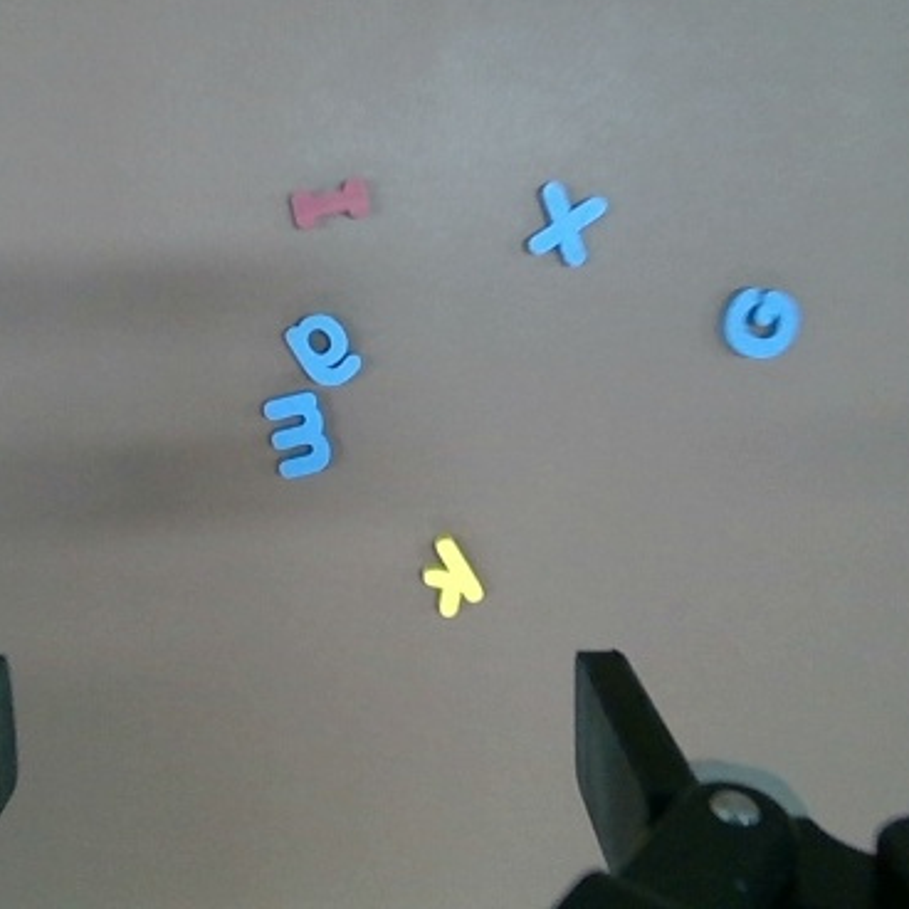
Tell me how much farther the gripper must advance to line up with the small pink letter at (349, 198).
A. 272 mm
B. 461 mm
A
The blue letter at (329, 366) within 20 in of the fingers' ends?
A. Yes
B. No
A
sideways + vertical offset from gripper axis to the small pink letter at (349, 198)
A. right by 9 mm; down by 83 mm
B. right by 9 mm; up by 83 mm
B
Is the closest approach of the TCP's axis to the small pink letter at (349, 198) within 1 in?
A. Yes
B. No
B
